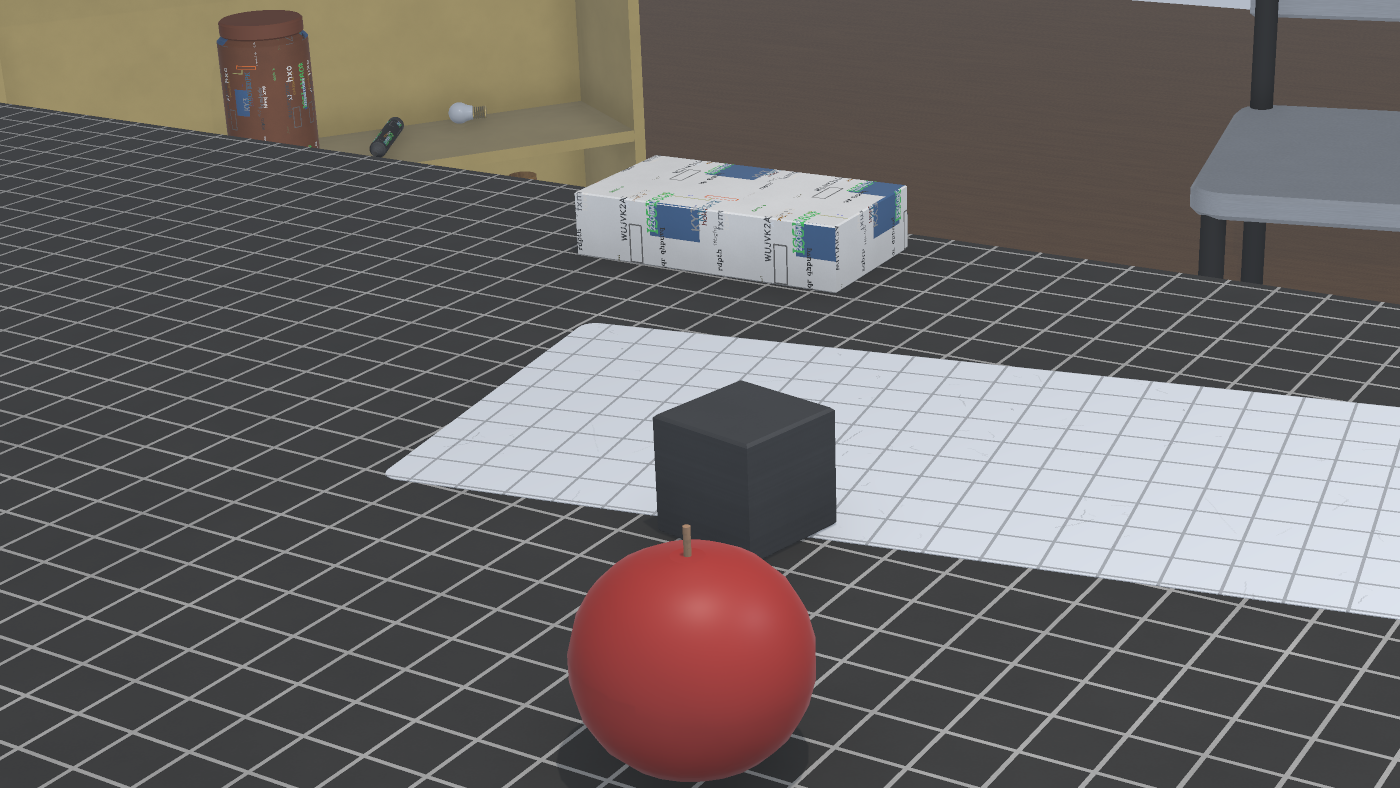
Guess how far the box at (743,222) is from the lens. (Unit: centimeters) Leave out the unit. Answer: 117.4
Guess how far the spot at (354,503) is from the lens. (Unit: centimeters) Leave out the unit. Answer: 92.8
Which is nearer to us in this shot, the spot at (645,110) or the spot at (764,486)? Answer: spot at (764,486)
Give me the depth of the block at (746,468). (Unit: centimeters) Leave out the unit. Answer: 84.0
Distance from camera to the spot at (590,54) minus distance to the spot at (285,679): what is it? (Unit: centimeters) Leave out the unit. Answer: 159.3
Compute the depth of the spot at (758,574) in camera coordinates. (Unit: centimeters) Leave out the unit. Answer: 69.4
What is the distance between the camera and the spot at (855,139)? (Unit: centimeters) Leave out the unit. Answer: 447.8
